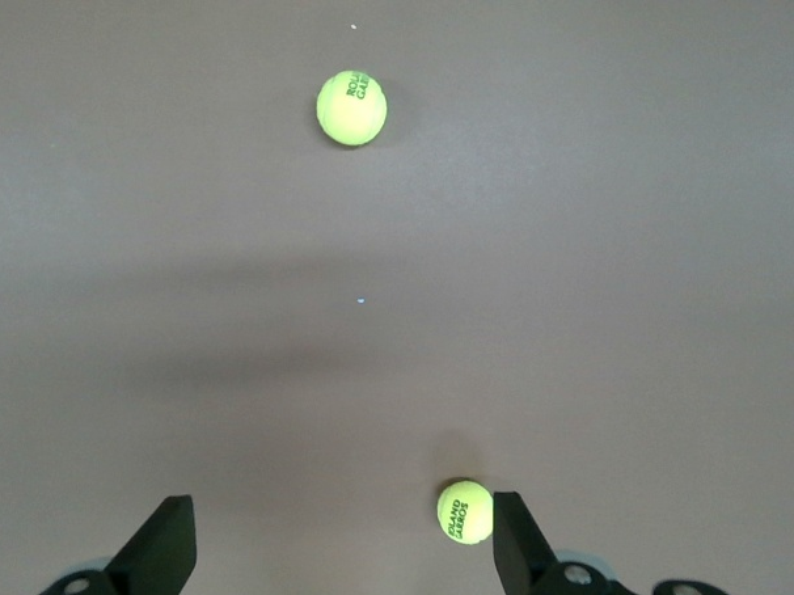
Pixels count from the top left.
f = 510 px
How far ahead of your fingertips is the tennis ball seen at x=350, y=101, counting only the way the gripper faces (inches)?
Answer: 13.2 in.
